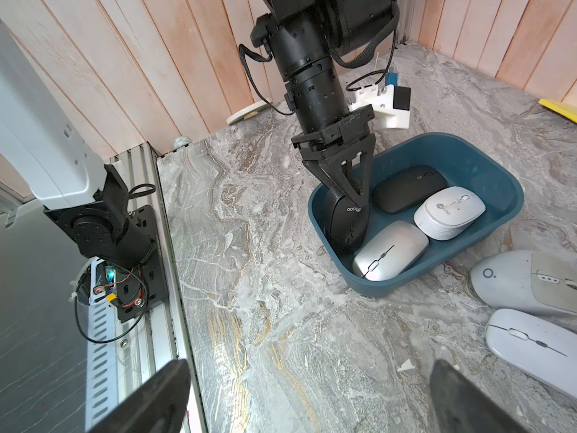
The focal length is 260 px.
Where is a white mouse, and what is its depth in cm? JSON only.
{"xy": [532, 343], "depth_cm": 25.8}
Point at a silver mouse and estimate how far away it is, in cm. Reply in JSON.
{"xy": [399, 244], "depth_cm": 33.5}
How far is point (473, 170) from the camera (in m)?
0.36
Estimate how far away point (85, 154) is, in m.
0.28
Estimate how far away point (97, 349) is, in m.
0.35
